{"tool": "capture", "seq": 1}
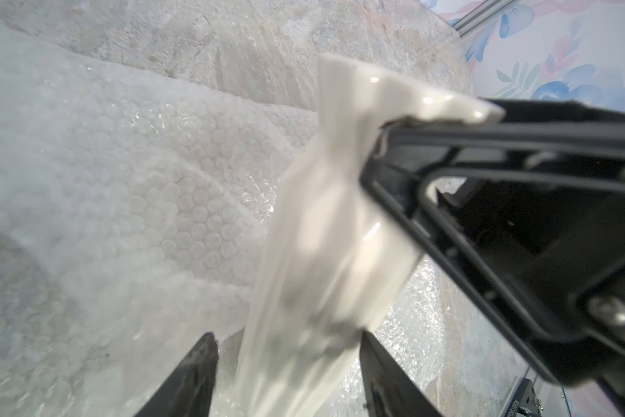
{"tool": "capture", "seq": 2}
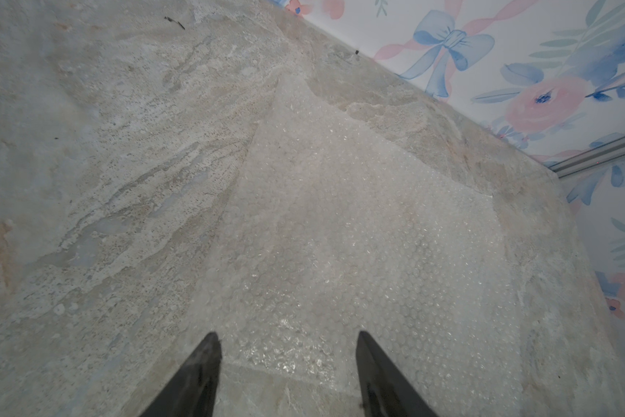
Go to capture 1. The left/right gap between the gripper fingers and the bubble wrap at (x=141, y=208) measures 95 mm to the left.
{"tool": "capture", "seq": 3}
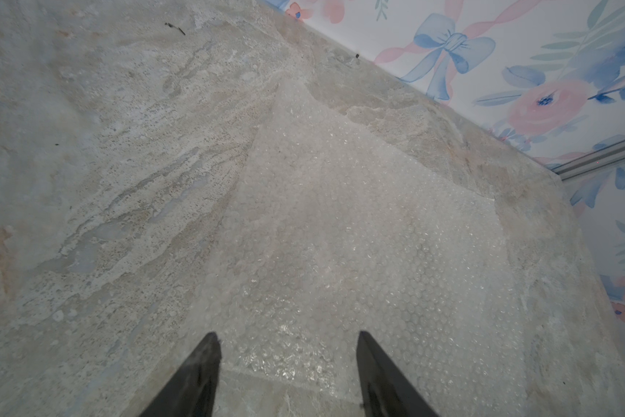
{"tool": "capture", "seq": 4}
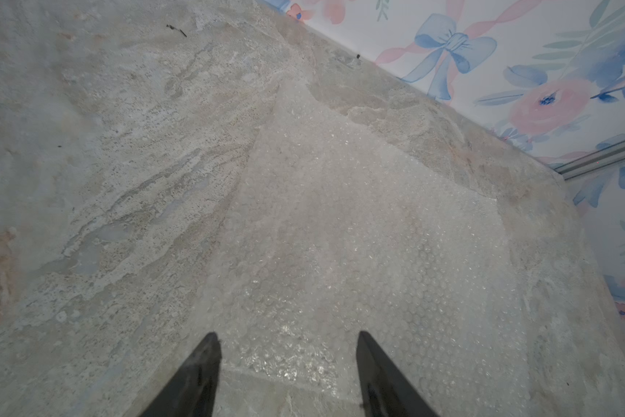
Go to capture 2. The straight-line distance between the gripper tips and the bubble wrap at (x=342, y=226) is 196 mm.
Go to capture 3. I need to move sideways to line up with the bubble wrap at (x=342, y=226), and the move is 62 mm to the right.
